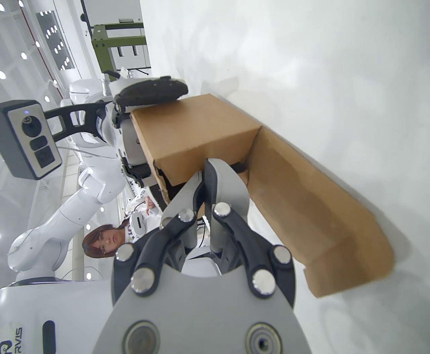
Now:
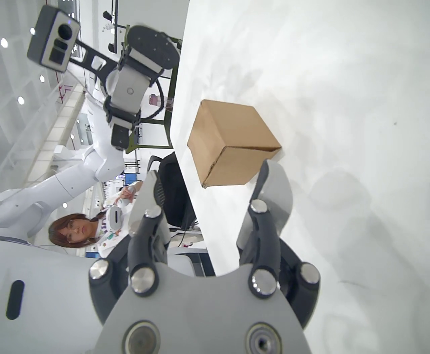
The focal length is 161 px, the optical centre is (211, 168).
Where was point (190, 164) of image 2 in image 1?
hidden
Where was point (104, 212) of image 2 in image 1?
[127, 219]
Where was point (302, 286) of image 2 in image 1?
on the gripper
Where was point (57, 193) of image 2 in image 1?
[66, 226]
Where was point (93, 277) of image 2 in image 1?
on the gripper
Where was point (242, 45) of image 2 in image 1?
[189, 17]
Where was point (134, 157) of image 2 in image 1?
hidden
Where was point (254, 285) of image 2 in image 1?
on the gripper
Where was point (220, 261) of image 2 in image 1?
hidden
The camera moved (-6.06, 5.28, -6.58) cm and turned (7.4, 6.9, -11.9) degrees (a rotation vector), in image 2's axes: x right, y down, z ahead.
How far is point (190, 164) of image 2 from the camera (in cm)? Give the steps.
In image 1: hidden, so can't triangulate
Depth by eye ≈ 51.1 cm
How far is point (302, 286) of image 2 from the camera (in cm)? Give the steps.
In image 1: it moves with the camera, so can't triangulate
Depth by eye ≈ 5.7 cm
